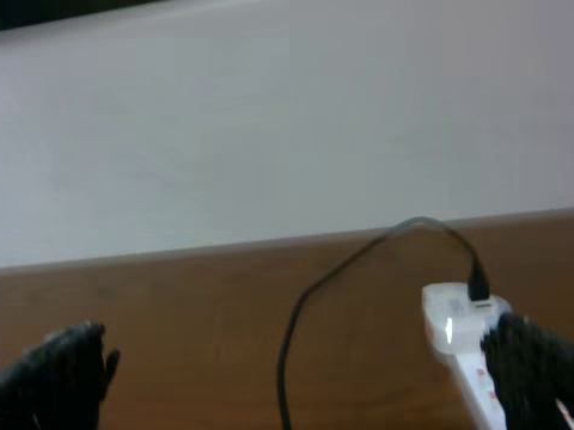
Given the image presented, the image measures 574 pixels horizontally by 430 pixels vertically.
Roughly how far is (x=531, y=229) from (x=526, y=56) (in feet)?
0.790

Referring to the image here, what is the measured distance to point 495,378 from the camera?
92 millimetres

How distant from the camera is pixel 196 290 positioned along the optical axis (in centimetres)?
54.3

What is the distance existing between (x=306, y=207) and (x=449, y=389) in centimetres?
36.1

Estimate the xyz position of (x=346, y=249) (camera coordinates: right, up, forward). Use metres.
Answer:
(0.090, -0.051, 0.588)

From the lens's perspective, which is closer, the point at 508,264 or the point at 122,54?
the point at 508,264

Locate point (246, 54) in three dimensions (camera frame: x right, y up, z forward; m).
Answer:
(-0.057, 0.229, 0.550)

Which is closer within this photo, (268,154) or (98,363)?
(98,363)

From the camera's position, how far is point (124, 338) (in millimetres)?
467

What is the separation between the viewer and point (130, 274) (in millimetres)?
623

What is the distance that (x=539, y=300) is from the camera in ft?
1.351

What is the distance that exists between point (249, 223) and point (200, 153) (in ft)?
0.459

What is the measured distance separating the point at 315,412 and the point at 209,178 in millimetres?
400

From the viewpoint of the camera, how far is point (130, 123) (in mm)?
596

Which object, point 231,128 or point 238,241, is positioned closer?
point 231,128

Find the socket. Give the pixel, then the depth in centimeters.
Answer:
[459, 335], 32.1 centimeters

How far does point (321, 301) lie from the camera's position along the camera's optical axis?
0.475 metres

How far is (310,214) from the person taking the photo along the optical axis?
63.8 centimetres
